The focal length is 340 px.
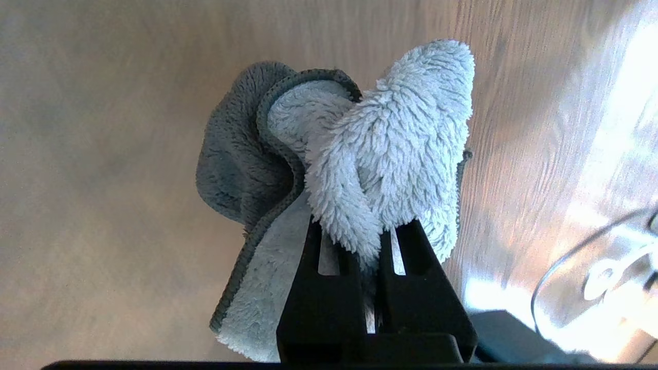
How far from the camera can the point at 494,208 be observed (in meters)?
0.47

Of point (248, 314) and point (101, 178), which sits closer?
point (248, 314)

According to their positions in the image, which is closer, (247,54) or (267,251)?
(267,251)

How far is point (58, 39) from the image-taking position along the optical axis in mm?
193

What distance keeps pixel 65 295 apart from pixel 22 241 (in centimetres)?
5.9

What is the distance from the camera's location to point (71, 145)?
22.7 centimetres

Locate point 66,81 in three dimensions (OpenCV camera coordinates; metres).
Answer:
(-0.161, -0.066, 0.206)

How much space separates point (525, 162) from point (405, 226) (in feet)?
1.39

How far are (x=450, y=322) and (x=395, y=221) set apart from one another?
0.04m

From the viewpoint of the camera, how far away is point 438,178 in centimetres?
10.3

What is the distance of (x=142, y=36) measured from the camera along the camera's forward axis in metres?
0.21

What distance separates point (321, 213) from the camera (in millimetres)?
96

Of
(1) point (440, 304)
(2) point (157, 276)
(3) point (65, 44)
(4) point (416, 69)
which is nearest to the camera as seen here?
(1) point (440, 304)

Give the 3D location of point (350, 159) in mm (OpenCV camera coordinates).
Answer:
(6, -8, 95)

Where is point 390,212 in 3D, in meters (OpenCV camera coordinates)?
(0.018, 0.007, 0.100)

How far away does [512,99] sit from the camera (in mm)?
397

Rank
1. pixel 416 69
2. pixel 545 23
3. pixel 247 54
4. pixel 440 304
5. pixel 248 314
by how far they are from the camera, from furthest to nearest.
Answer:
pixel 545 23 → pixel 247 54 → pixel 248 314 → pixel 416 69 → pixel 440 304

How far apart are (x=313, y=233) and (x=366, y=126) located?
35 mm

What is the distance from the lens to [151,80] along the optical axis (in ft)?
0.74

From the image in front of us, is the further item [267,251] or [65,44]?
[65,44]

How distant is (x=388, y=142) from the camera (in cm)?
9.5

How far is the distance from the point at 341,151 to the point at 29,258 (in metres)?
0.28

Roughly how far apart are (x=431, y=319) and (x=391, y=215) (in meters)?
0.04
